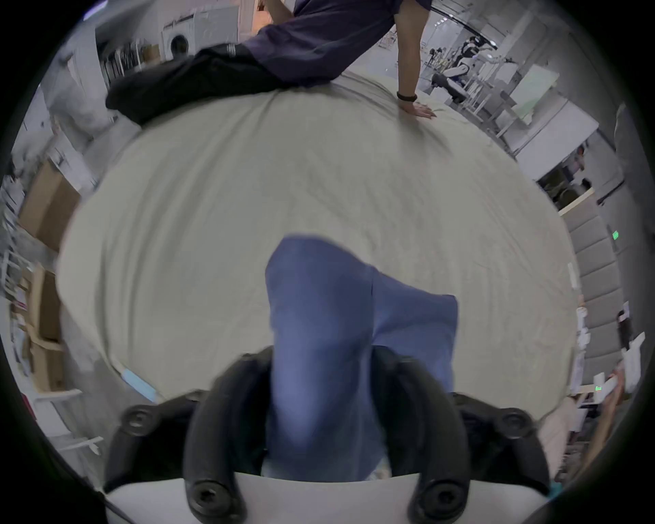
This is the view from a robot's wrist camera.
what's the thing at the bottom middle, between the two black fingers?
it's a piece of blue fabric being held by the gripper.
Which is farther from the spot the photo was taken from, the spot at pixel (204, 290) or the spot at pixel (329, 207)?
The spot at pixel (329, 207) is further away.
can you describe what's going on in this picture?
a gripper is holding some blue cloth over a bed with a pale, wrinkled sheet. someone in a dark purplish top and black bottoms is sitting at the far side, leaning on one hand. around them is a cluttered room with boxes on the left and lots of equipment in the back.
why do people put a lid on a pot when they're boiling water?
the lid traps heat and steam, so the water boils faster.
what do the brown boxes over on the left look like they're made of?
they look like they're made of cardboard.
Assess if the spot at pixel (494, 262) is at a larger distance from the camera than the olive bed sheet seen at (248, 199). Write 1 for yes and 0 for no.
1
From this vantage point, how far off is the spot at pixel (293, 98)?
371 mm or so.
